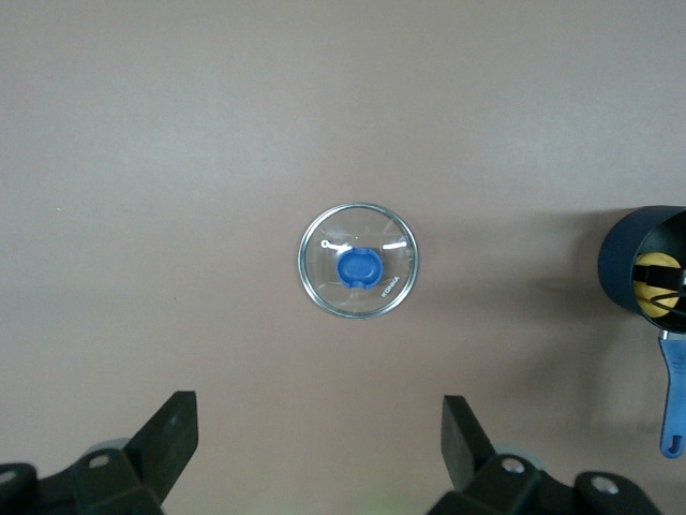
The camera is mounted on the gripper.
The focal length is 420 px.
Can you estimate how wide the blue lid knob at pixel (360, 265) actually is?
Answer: 6.1 cm
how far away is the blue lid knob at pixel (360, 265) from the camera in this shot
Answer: 54.2 cm
